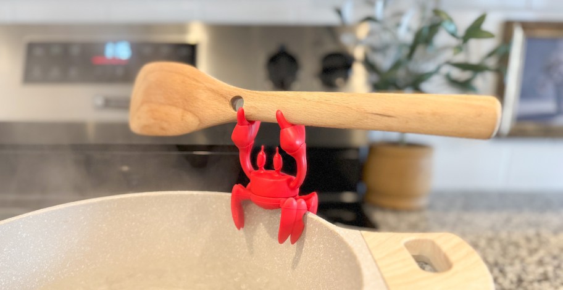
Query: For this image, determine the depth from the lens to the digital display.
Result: 69.2 cm.
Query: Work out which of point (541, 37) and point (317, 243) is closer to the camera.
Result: Point (317, 243).
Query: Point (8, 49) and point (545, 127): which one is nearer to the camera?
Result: Point (8, 49).
